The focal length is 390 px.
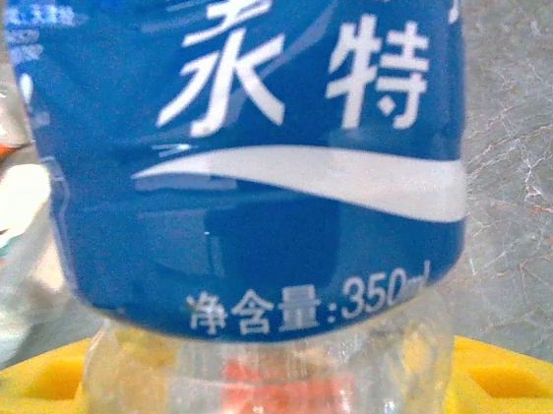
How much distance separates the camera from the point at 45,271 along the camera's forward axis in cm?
23.7

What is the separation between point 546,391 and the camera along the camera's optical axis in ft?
0.199

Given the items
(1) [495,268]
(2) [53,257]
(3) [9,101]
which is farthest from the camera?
(3) [9,101]

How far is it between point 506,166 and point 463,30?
9.4cm

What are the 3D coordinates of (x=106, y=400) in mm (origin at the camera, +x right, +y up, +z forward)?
(-27, -30, 61)

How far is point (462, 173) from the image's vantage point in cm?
22.6

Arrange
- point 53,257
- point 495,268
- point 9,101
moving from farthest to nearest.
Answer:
point 9,101, point 53,257, point 495,268

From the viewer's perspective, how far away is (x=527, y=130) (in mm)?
224

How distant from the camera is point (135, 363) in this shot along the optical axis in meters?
0.073

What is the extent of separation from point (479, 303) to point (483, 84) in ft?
0.441

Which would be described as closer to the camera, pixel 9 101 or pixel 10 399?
pixel 10 399

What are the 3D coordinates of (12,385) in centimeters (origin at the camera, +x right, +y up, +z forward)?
(-4.3, -2.9, 6.4)

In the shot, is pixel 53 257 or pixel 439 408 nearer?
pixel 439 408

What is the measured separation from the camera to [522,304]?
208mm

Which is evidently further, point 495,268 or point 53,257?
point 53,257

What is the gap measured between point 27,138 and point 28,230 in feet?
0.341

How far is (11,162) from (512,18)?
1.225 feet

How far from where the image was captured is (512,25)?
0.238 meters

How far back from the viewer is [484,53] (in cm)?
23.8

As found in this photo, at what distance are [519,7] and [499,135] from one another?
0.292ft

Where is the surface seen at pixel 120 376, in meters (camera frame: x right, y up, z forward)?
(-0.028, -0.030, 0.070)

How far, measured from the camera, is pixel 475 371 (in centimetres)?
6.8
